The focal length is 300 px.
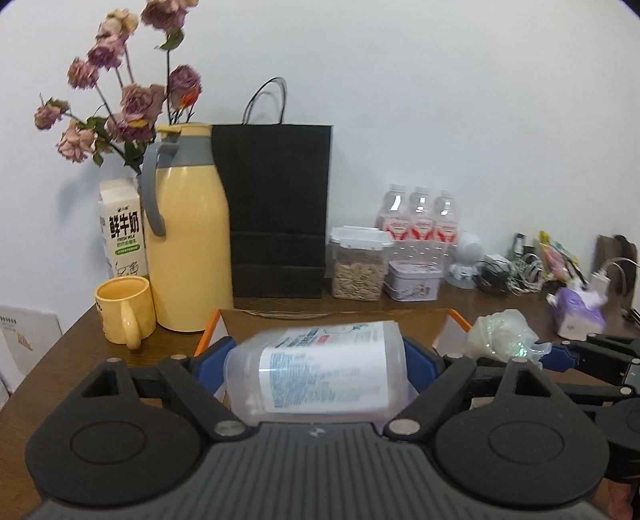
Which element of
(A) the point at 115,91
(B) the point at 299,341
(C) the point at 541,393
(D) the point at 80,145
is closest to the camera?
(C) the point at 541,393

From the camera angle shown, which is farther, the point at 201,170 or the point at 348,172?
the point at 348,172

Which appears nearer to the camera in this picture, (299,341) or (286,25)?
(299,341)

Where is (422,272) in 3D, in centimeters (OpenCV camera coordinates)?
(21.0, 1.0, 57.5)

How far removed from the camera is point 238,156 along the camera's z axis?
1.631 feet

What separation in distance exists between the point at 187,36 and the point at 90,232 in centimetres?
53.1

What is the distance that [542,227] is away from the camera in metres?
0.706

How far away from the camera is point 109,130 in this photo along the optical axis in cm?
42.3

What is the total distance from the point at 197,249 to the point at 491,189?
2.286 ft

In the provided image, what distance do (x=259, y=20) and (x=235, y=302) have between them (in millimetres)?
614

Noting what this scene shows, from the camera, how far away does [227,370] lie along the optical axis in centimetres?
12.2

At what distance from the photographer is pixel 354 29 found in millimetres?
507

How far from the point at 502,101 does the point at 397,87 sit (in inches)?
12.12

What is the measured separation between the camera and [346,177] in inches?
24.69

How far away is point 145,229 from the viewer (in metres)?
0.386

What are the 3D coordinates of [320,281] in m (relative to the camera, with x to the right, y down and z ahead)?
(0.004, 0.027, 0.570)

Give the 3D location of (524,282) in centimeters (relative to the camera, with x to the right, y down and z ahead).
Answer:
(55.0, 4.1, 65.8)

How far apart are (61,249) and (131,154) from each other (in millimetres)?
423

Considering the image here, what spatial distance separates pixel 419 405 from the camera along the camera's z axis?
69 mm

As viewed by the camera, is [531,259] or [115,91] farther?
[531,259]

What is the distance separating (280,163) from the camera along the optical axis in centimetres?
50.2

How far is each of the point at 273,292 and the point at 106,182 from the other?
15.26 inches

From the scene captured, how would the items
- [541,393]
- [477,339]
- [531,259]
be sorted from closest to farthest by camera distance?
[541,393]
[477,339]
[531,259]
